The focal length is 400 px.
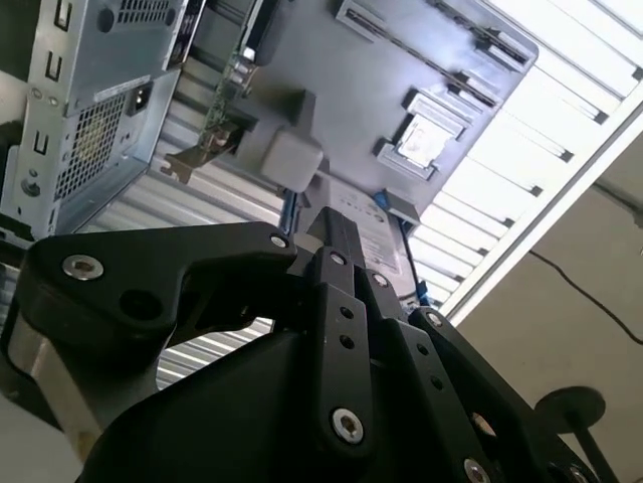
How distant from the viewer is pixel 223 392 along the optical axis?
0.215 ft

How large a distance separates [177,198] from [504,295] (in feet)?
4.467

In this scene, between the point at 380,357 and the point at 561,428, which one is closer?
the point at 380,357

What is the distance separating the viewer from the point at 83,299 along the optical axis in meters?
0.064

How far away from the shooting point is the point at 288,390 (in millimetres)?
73

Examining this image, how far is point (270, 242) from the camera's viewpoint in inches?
4.30

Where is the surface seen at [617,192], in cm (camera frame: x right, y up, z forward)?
(43.1, 7.0, 57.1)

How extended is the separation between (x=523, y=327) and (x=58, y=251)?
1.715m

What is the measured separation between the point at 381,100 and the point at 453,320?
27.0 cm

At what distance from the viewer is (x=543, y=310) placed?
1.487m

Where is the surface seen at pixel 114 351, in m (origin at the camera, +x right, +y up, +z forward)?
(-0.034, -0.018, 0.065)

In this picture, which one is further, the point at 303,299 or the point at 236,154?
the point at 236,154

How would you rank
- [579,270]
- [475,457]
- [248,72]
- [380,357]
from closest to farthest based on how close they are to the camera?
[475,457], [380,357], [248,72], [579,270]

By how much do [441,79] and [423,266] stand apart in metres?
0.191

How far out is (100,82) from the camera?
19.6cm

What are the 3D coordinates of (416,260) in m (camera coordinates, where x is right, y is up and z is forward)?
(0.102, -0.021, 0.424)

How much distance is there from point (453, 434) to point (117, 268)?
6.8 cm

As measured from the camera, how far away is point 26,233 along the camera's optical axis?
0.214 meters

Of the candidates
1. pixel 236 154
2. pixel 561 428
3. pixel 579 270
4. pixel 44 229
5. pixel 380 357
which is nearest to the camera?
pixel 380 357

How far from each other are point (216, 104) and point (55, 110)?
0.106 m

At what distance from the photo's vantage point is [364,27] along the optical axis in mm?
291

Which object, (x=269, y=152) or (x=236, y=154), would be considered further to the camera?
(x=236, y=154)

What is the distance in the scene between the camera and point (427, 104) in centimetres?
32.4
